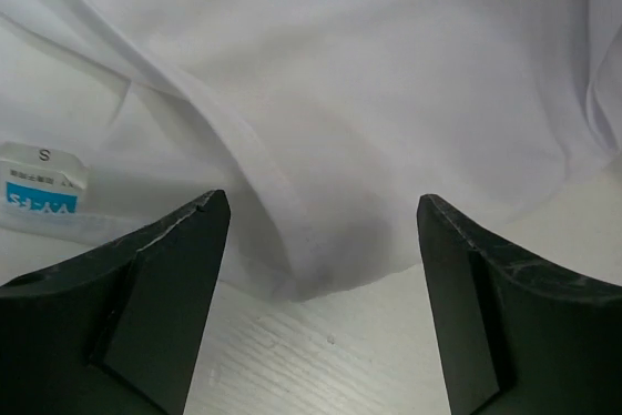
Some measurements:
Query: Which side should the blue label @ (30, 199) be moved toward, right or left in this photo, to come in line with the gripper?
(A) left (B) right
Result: (B)
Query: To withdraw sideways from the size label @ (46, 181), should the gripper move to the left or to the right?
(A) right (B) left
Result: (A)
